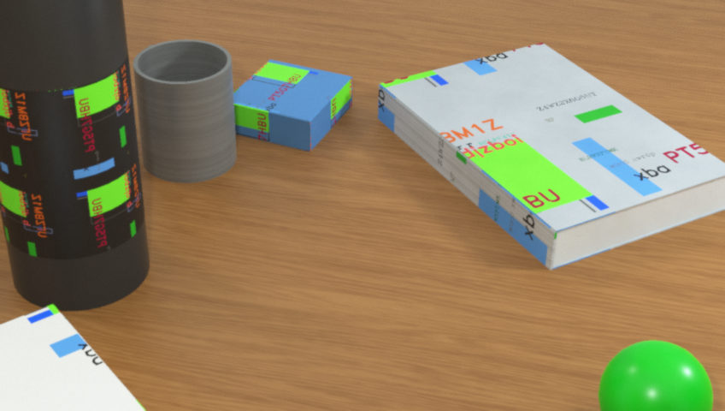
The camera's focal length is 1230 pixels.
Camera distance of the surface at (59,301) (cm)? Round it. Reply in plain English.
From the lens, the surface at (59,301) is about 76 centimetres away.
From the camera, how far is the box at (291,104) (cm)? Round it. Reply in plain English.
The z-distance from the camera to the box at (291,104) is 94 centimetres.
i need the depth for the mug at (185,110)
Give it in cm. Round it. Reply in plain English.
From the lens, the mug at (185,110) is about 86 centimetres away.
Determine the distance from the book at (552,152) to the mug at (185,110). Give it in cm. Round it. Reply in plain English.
The distance of the book at (552,152) from the mug at (185,110) is about 26 centimetres.
